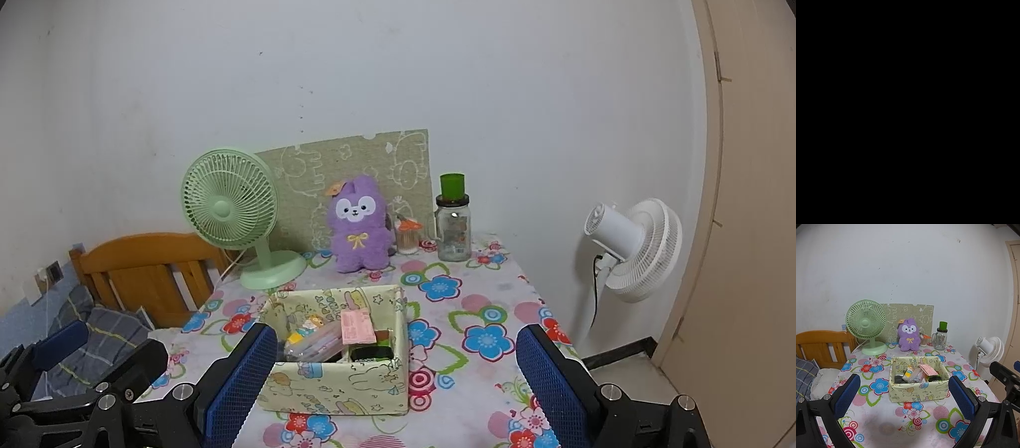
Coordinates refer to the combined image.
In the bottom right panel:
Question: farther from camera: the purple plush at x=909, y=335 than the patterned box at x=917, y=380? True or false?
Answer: True

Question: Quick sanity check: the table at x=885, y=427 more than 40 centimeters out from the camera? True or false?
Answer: False

